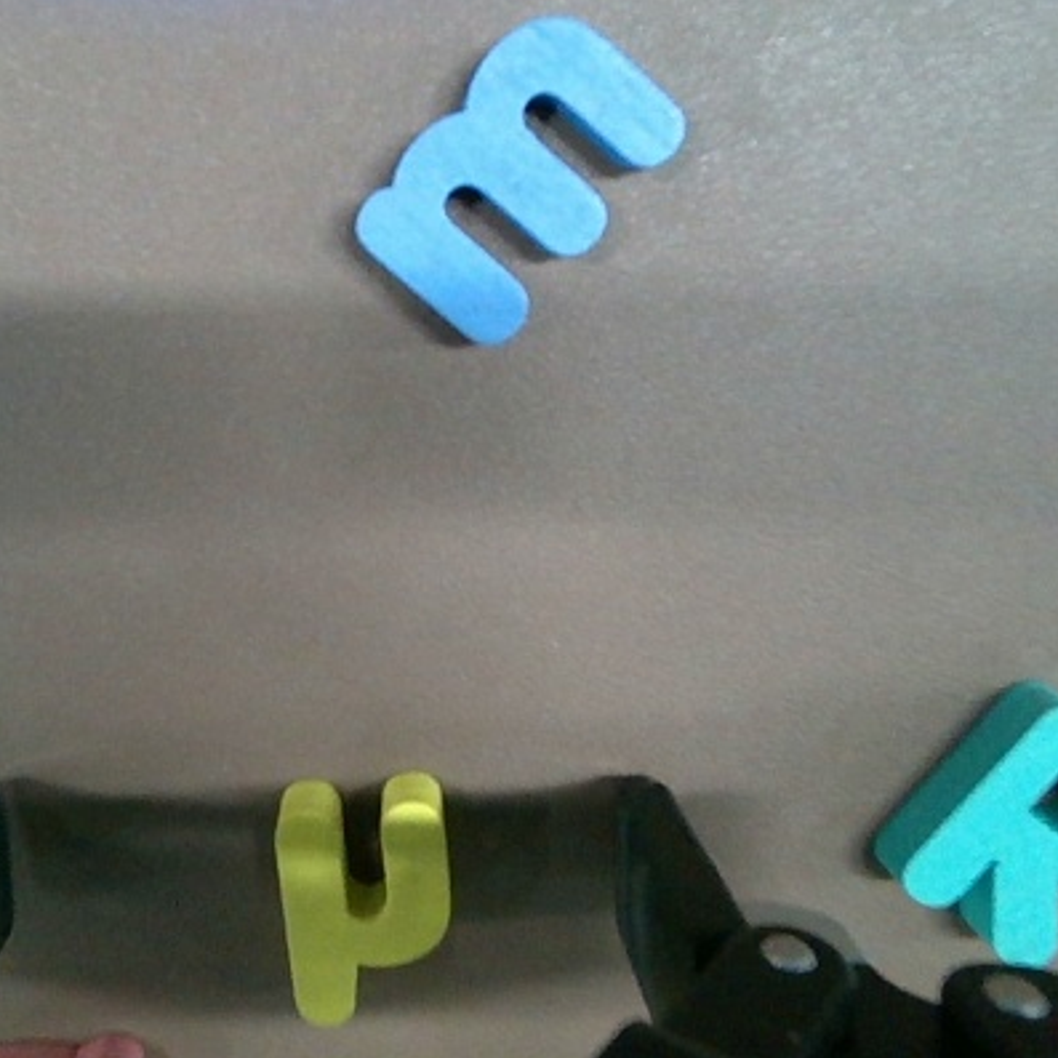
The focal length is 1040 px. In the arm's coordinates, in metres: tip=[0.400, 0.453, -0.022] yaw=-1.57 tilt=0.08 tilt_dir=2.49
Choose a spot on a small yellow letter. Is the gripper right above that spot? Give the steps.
Small yellow letter: at (318, 912)
Spot straight below the gripper: (313, 800)
Gap right in the picture ≈ 0.003 m
Gap up in the picture ≈ -0.003 m
Picture right, in the arm's axes = (cos(yaw), sin(yaw)) = (cos(-1.57), sin(-1.57)) = (0.001, -1.000)
Picture up, in the arm's axes = (-sin(yaw), cos(yaw)) = (1.000, 0.001)
Move = gap right × picture right + gap up × picture up = 0.003 × (0.001, -1.000) + (-0.003) × (1.000, 0.001) = (-0.003, -0.003) m
New position = tip + move = (0.400, 0.453) + (-0.003, -0.003) = (0.397, 0.450) m
Length of the move = √((-0.003)² + (-0.003)²) = 0.004 m
Lined up (within 0.02 m)? 0.004 < 0.02, so yes
